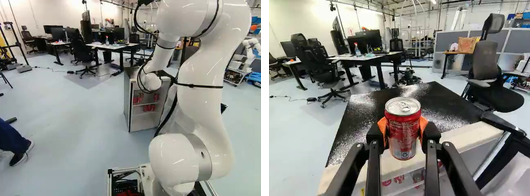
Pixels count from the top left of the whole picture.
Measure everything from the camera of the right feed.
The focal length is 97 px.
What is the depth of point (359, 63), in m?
1.595
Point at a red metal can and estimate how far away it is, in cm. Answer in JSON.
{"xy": [404, 143], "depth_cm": 15.7}
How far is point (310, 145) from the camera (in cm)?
114.9
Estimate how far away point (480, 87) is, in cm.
92.1
